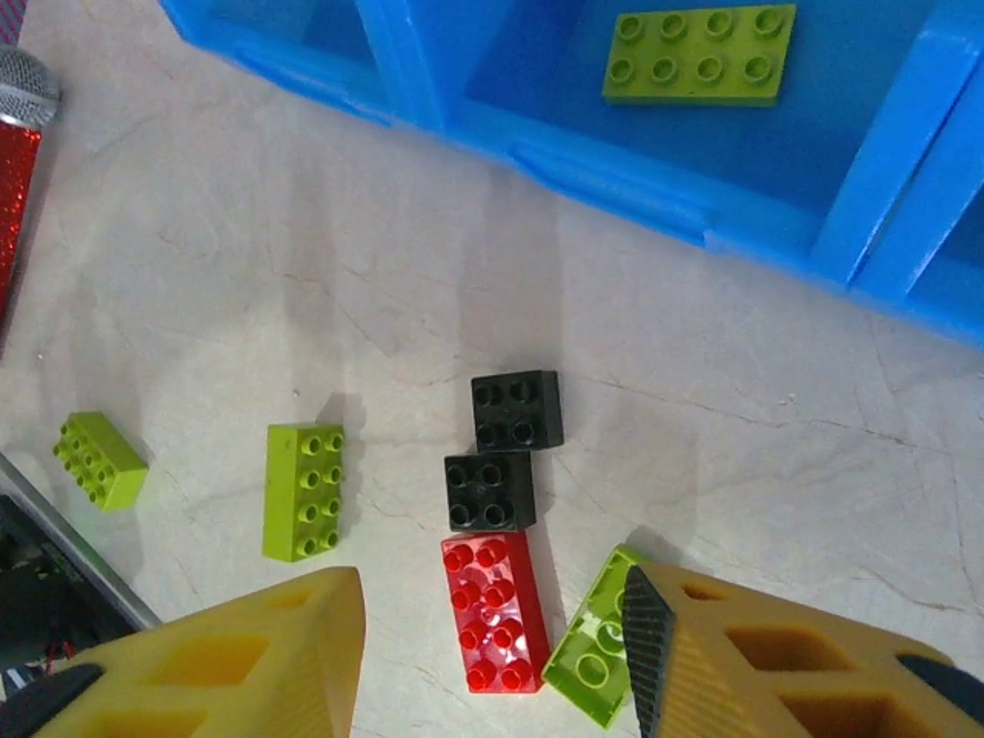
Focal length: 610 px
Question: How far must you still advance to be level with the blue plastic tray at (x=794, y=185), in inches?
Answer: ~5.9 inches

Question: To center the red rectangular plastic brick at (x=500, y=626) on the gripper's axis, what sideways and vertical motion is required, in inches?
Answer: 0.2 inches right, then 5.0 inches down

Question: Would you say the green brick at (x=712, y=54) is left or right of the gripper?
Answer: Right

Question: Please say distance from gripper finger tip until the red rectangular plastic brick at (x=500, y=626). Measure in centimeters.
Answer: ~16.5 centimeters

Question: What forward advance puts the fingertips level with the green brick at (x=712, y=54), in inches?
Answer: ~6.9 inches

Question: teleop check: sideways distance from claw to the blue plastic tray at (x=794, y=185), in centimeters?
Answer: 10.6 centimeters right

